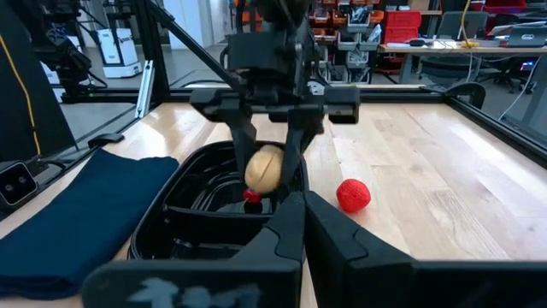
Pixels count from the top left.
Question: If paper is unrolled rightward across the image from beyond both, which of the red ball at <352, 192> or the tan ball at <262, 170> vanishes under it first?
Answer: the tan ball

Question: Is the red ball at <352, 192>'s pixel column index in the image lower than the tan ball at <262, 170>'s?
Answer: no

